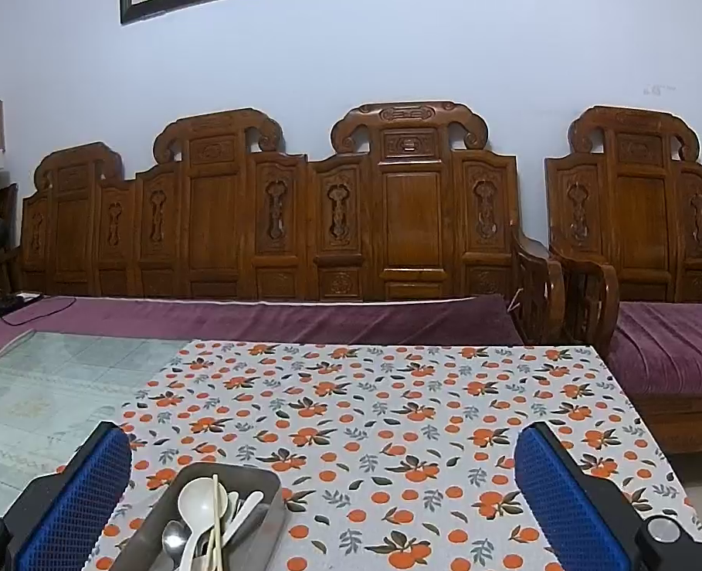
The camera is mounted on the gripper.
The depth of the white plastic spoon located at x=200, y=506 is 45.2 cm.
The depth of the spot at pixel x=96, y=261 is 177.4 cm.
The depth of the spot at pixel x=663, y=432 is 90.9 cm.
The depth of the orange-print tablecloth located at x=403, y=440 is 62.8 cm.
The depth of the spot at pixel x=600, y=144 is 142.4 cm.
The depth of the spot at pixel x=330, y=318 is 140.9 cm.
